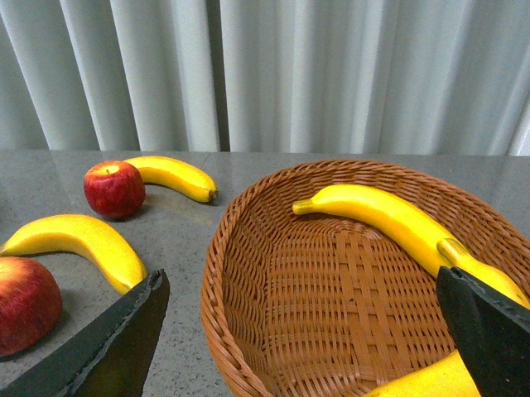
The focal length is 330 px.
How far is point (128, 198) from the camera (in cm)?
40.0
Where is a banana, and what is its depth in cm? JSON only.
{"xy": [85, 236], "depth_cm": 32.7}
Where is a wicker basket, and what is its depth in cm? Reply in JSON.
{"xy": [317, 308], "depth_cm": 27.5}
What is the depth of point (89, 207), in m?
0.44
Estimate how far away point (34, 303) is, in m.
0.24
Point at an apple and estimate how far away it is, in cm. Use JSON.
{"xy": [30, 293], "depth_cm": 24.3}
